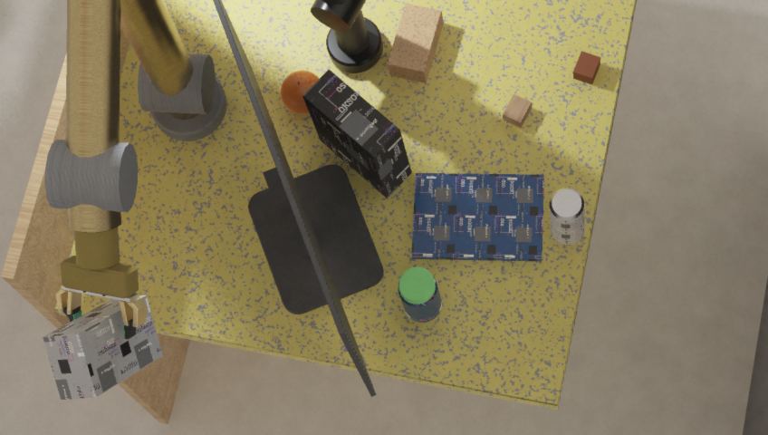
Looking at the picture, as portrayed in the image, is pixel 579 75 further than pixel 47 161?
Yes

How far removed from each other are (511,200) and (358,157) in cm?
25.8

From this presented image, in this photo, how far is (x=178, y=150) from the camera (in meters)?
2.949

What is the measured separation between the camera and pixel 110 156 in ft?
7.937

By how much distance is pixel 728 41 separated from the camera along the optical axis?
380.5cm

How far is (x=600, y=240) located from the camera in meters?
3.695

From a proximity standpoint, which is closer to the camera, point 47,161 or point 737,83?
point 47,161

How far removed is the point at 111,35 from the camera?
94.60 inches

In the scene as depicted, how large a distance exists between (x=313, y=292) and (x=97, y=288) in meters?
0.449

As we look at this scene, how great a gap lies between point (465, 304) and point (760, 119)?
119.2 centimetres

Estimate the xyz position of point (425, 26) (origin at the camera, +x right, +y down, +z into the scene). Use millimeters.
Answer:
(68, -313, 2919)

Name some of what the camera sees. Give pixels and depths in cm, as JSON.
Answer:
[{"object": "can", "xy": [567, 216], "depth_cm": 269.9}, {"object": "jar", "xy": [419, 294], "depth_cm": 270.3}]

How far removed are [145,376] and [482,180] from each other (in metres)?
0.930

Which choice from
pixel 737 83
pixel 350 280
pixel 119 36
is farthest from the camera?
pixel 737 83

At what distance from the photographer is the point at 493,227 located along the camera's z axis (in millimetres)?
2833

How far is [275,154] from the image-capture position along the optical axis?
8.035ft

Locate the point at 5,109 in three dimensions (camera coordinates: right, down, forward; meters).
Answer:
(-0.837, -0.240, 3.940)

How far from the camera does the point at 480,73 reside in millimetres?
2934
